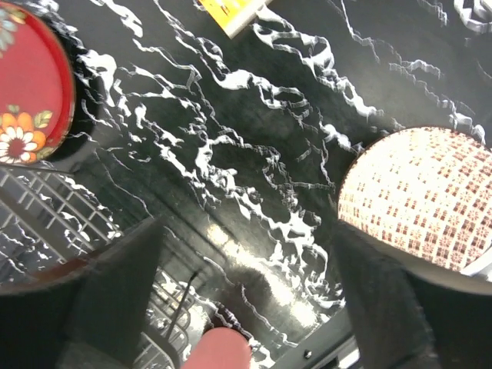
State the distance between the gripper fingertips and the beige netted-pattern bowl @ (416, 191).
Around 0.186m to the beige netted-pattern bowl @ (416, 191).
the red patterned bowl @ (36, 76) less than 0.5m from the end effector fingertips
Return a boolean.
true
